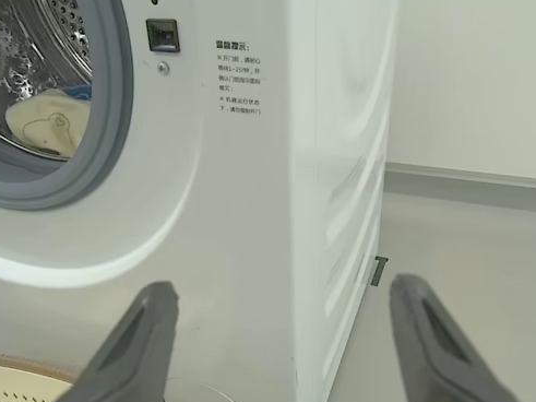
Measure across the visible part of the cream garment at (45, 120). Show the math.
Physical size ≈ 6.6 cm
Edges: (38, 148), (54, 89)
Size in the image = √((54 - 38)² + (148 - 89)²) = 61 px
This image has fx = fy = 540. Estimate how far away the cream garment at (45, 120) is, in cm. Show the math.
Distance from the camera = focal length · physical size / size in the image = 540 · 6.6 / 61 = 58.4 cm
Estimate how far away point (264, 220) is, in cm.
39.0
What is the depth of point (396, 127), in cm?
91.0
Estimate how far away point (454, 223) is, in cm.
94.2
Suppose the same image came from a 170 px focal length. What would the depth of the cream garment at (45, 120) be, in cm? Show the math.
Distance from the camera = focal length · physical size / size in the image = 170 · 6.6 / 61 = 18.4 cm
